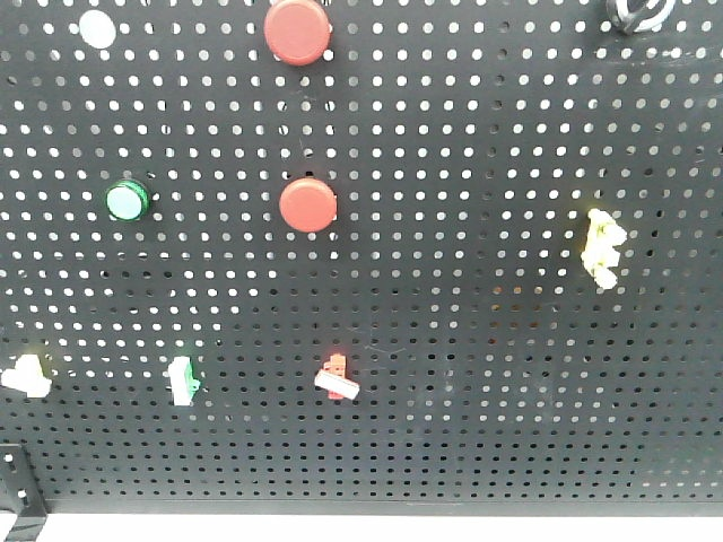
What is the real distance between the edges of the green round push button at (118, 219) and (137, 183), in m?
0.03
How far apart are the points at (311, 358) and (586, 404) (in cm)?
24.0
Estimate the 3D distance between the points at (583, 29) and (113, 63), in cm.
30.0
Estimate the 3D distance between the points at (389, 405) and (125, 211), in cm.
26.3
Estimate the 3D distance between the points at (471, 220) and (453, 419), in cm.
18.6
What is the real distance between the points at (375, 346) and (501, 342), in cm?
10.2
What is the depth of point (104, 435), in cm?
50.2
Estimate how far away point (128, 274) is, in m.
0.43
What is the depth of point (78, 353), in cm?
46.1
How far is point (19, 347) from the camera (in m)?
0.46
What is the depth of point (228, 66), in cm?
36.0
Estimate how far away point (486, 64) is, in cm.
35.9
